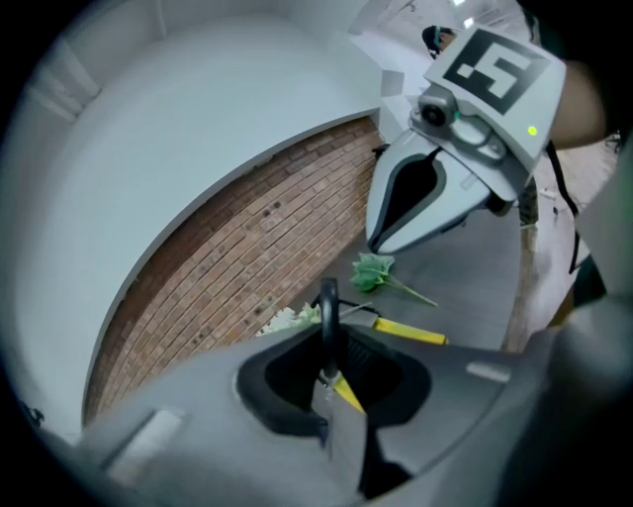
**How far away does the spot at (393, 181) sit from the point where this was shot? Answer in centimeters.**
Roughly 11.8 centimeters.

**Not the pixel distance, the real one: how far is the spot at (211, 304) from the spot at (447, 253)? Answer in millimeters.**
My estimate is 1039 millimeters.

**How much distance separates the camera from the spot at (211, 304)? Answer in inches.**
Roughly 25.5 inches from the viewpoint.

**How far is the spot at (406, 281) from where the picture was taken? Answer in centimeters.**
I'd estimate 42.5 centimeters.

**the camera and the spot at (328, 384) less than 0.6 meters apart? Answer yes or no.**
yes

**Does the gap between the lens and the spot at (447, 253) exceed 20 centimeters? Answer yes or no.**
yes

